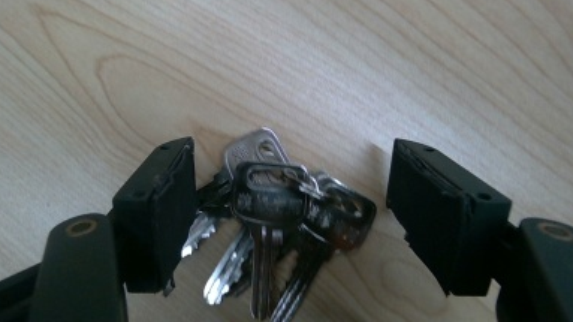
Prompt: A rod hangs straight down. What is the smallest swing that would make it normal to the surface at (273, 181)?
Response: ~11°.

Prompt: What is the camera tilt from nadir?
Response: ~3°.

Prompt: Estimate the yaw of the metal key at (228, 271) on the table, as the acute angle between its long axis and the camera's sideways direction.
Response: ~56°.

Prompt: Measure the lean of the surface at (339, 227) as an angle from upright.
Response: ~84°.

